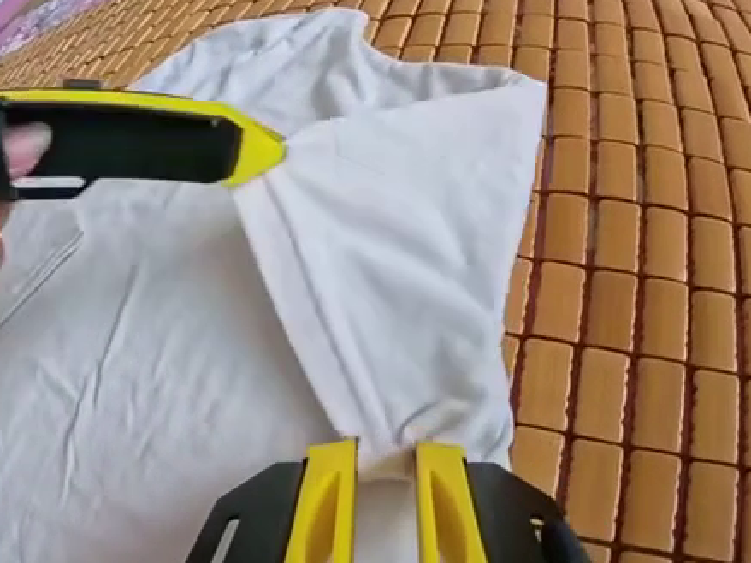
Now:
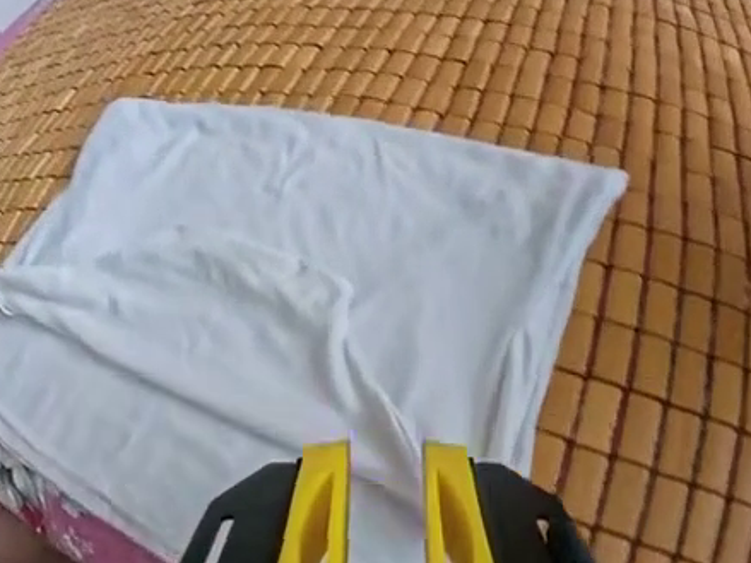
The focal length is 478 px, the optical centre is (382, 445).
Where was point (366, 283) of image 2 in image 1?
out of view
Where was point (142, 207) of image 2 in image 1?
out of view
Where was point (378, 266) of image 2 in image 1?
out of view
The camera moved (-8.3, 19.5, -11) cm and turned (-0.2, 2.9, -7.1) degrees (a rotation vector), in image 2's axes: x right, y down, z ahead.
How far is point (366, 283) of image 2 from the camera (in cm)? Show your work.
In image 1: out of view, so can't triangulate
Estimated depth ≈ 28.4 cm
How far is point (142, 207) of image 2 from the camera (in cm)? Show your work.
In image 1: out of view, so can't triangulate
Estimated depth ≈ 33.3 cm
